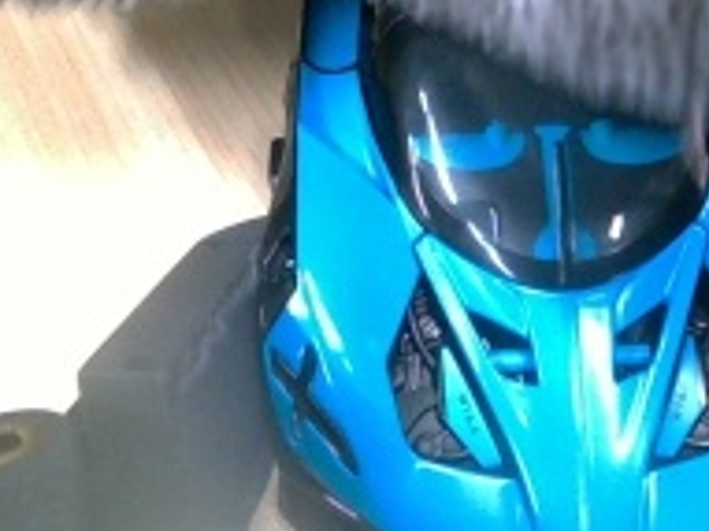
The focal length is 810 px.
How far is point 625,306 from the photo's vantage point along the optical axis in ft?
0.23

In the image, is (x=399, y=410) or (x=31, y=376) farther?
(x=31, y=376)

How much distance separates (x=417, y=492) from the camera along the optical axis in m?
0.07

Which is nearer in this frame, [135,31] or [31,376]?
[31,376]

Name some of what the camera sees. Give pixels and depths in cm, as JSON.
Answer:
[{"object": "blue toy car", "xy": [562, 373], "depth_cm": 7.0}]

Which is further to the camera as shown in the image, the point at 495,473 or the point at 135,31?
the point at 135,31

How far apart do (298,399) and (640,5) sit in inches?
1.78

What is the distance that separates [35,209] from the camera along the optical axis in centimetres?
12.9

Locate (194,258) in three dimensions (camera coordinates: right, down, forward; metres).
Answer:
(-0.016, -0.001, 0.086)

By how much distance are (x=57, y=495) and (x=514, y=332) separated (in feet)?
0.12

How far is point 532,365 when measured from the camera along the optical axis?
0.07m

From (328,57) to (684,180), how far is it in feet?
0.13

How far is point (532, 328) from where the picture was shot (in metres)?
0.07

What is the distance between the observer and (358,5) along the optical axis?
0.09m

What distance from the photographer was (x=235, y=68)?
13.6 cm

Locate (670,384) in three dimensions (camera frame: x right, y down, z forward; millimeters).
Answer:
(28, 11, 69)

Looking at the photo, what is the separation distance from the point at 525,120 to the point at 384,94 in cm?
1.5

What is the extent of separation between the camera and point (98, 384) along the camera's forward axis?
0.07 meters
